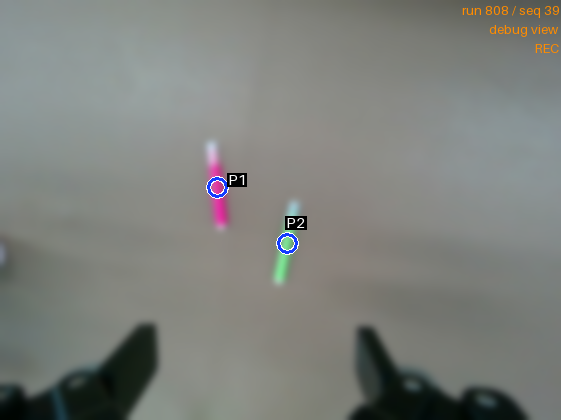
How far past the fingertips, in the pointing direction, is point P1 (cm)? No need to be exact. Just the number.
36
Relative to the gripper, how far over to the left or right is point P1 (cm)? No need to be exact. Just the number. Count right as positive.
-8
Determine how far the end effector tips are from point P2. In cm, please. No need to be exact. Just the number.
36
